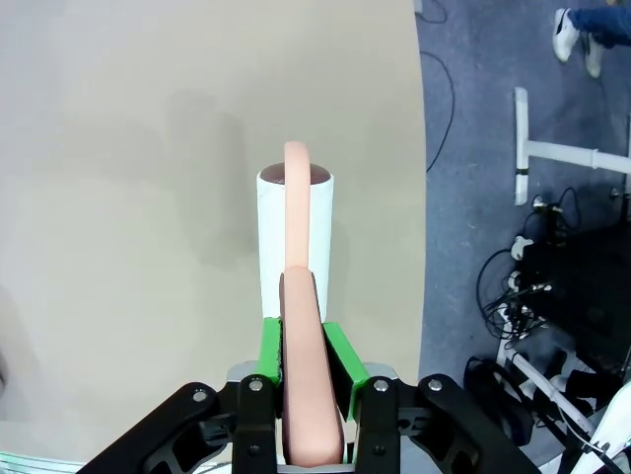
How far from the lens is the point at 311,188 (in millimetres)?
190

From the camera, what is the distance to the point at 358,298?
34.1 centimetres

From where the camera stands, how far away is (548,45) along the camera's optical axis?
114.7cm

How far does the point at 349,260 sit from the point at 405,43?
20.4cm

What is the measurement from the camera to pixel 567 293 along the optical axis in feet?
3.57

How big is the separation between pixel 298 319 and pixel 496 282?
149.9 centimetres

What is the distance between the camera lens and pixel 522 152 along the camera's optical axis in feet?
4.08

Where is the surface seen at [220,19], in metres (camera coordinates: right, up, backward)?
(-0.078, 0.181, -0.242)

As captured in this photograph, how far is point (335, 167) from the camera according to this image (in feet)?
0.98

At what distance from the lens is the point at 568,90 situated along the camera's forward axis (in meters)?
1.23

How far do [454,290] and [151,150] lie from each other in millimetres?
1338

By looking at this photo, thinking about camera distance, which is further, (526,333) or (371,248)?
(526,333)

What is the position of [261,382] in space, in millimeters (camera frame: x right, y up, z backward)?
(-18, -44, -109)

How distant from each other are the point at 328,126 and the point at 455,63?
43.43 inches

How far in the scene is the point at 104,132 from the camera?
0.25m

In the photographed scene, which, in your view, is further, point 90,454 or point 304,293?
point 90,454

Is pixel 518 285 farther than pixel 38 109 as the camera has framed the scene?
Yes
